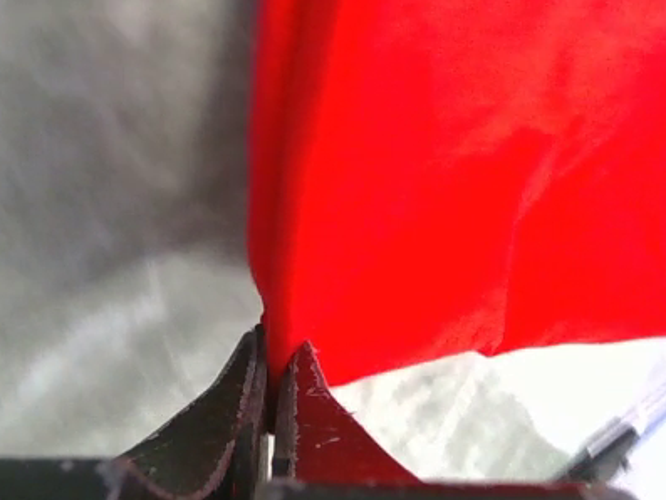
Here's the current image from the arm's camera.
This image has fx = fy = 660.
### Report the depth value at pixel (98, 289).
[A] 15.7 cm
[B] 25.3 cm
[A] 15.7 cm

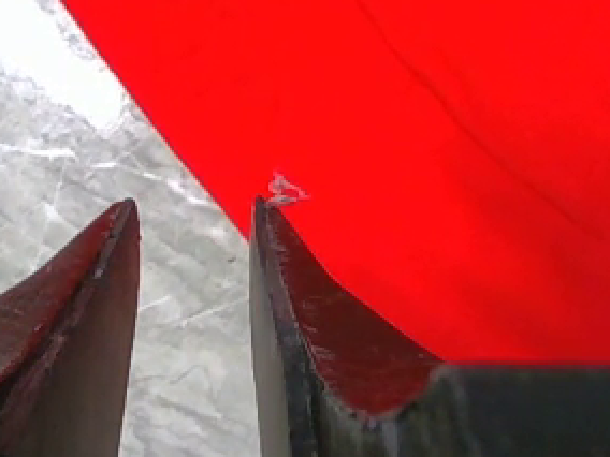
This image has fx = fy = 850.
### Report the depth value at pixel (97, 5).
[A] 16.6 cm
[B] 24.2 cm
[B] 24.2 cm

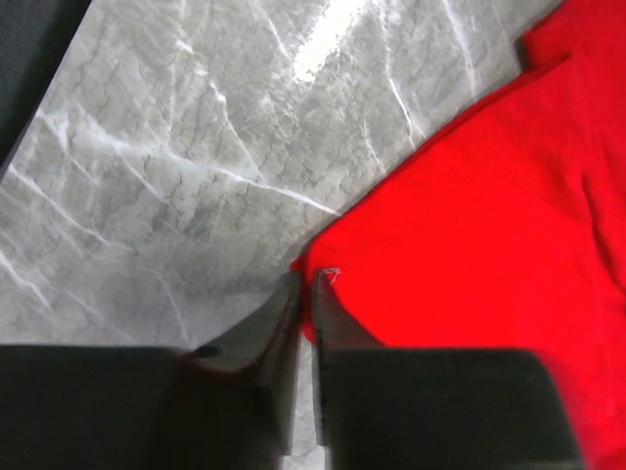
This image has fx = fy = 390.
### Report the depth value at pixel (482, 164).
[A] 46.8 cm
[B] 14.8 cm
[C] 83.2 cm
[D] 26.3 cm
[B] 14.8 cm

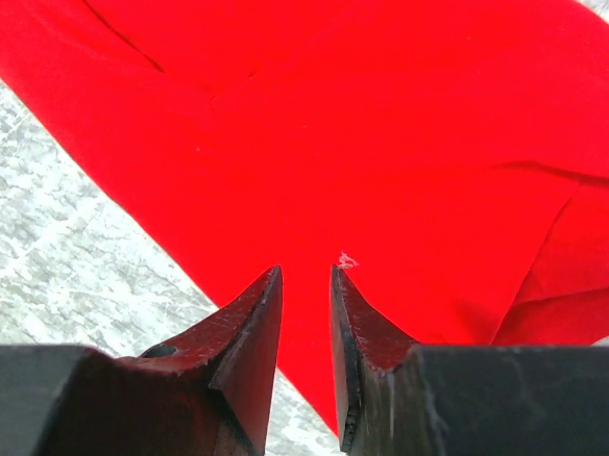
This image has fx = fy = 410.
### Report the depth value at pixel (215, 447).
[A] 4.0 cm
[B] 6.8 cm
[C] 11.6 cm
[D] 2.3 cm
[B] 6.8 cm

